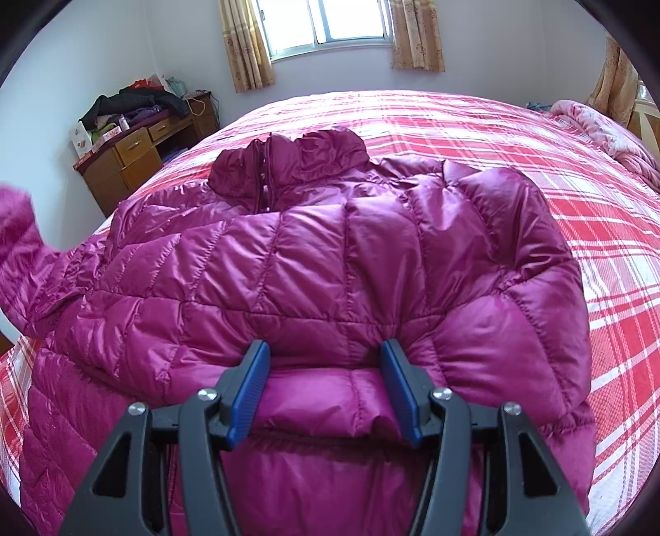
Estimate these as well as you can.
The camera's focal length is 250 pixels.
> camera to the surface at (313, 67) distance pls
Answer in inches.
52.8 in
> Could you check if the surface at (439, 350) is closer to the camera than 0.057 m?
no
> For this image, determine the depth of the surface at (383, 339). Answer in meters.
0.123 m
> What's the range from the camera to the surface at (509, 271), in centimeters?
11.1 cm
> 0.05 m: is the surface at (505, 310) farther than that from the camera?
yes
